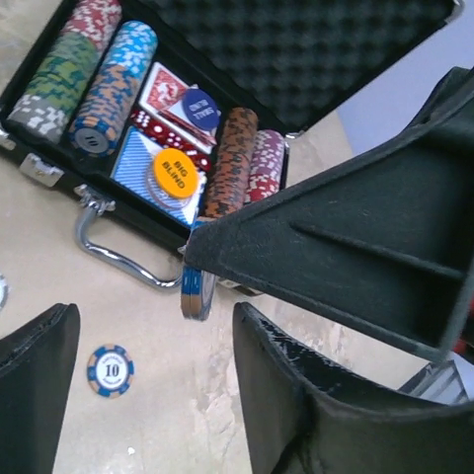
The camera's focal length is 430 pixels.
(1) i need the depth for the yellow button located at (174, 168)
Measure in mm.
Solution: Around 387 millimetres.
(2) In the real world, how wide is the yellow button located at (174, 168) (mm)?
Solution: roughly 50 millimetres
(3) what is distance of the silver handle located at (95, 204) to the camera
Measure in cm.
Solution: Its depth is about 33.5 centimetres.
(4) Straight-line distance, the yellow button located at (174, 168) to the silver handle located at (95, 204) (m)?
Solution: About 0.089 metres, straight-line.
